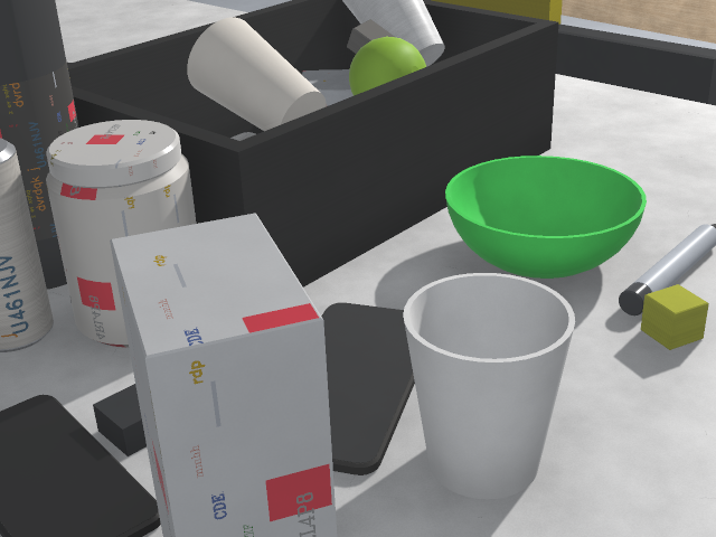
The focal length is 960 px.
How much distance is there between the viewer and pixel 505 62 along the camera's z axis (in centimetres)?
80.5

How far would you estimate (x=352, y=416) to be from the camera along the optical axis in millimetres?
547

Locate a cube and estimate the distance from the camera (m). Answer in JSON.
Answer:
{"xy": [674, 317], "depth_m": 0.596}

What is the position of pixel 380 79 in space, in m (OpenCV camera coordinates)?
(0.018, -0.152, 0.775)

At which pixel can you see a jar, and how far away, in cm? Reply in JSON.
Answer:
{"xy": [111, 203], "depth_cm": 57.7}

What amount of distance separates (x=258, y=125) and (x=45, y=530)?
14.76 inches

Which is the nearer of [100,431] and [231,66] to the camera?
[100,431]

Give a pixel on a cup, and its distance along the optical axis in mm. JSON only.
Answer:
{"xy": [250, 76], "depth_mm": 740}

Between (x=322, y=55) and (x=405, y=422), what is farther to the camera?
(x=322, y=55)

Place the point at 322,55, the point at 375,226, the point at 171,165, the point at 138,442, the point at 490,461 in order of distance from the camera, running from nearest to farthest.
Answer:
1. the point at 490,461
2. the point at 138,442
3. the point at 171,165
4. the point at 375,226
5. the point at 322,55

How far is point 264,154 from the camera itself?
2.051 feet

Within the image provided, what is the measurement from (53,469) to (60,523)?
0.044 m

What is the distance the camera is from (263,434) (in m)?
0.354

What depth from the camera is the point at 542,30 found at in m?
0.834

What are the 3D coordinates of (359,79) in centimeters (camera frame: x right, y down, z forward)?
(0.1, -15.4, 78.4)

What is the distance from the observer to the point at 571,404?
1.848 ft

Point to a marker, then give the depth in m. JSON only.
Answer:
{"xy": [669, 269], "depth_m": 0.665}

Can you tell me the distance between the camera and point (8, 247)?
600 millimetres

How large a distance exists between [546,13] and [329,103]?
1749mm

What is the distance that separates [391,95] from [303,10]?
0.960ft

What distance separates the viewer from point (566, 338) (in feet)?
1.493
